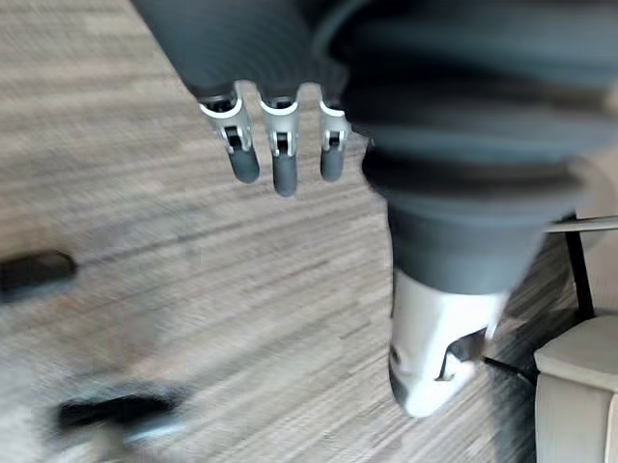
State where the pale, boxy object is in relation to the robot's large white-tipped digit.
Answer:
The pale, boxy object is to the right of the large white-tipped digit.
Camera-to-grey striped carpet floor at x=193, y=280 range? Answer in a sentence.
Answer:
The camera sees the grey striped carpet floor at x=193, y=280 at a depth of 55.2 cm.
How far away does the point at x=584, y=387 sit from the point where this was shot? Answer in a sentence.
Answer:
In this image, the depth of the point at x=584, y=387 is roughly 71.2 cm.
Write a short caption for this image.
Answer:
Robot hand above a streaky grey-brown floor
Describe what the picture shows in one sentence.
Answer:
A dark grey and white robot hand with jointed fingers is seen close up over a streaky grey-brown floor, with blurry dark objects on the left and a pale piece of furniture on the right.
